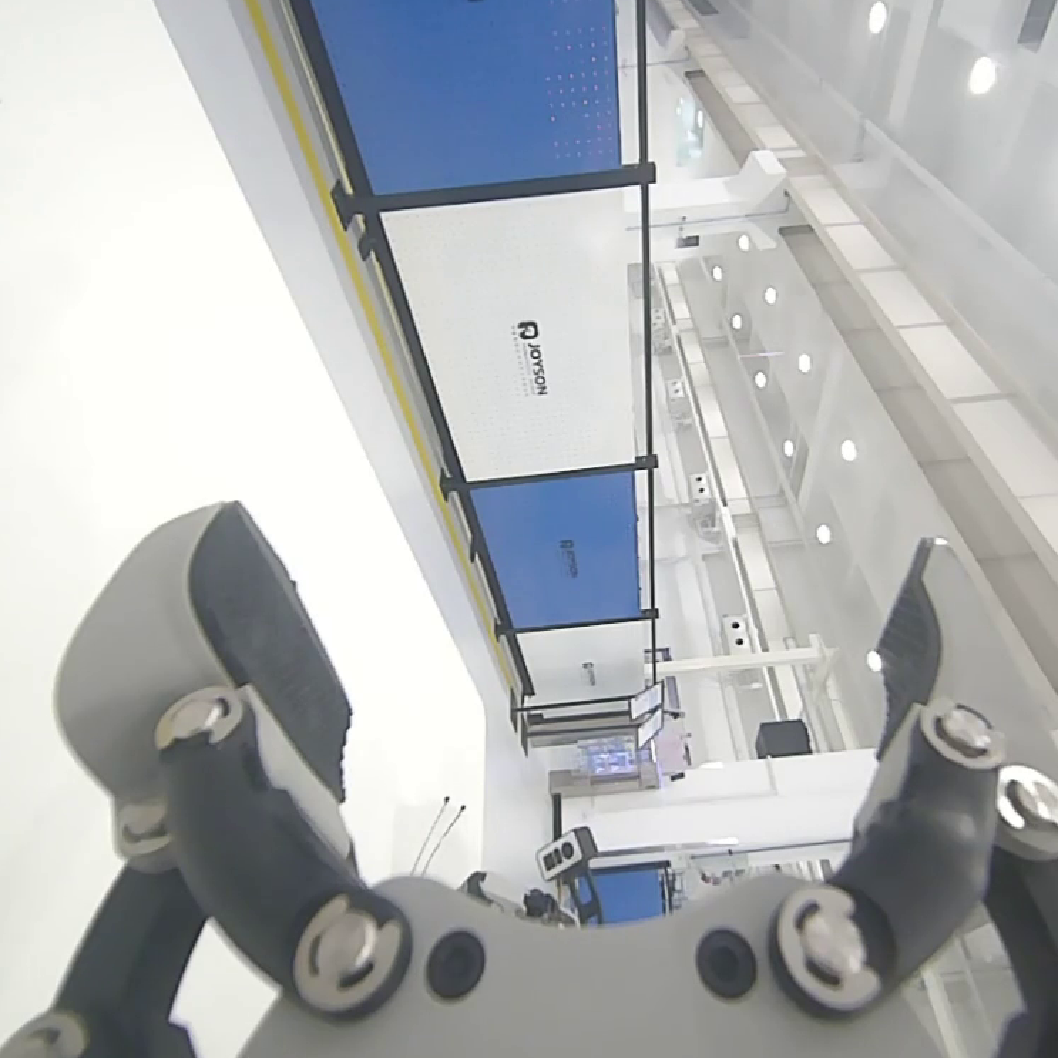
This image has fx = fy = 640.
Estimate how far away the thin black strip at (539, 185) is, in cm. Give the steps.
Real size ≈ 92.1 cm
Endpoints: (358, 207), (655, 172)
Size in pixels = √((655 − 358)² + (207 − 172)²) = 299 px
Depth = focal length × real size / size in pixels = 640 × 92.1 / 299 = 197.1 cm
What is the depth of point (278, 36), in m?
1.758
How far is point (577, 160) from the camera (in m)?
2.057
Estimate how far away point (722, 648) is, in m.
5.818
